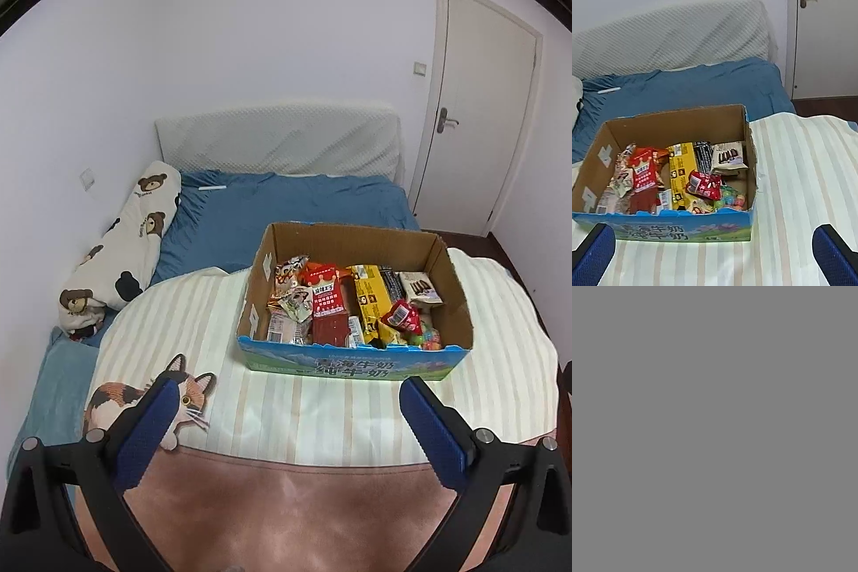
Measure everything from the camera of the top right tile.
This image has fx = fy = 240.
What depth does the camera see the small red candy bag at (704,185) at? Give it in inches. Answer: 16.8in
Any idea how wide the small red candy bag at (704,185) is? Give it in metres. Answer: 0.059m
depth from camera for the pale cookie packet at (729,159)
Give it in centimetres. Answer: 48.3cm
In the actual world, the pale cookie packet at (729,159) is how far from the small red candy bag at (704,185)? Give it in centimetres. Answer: 8.6cm
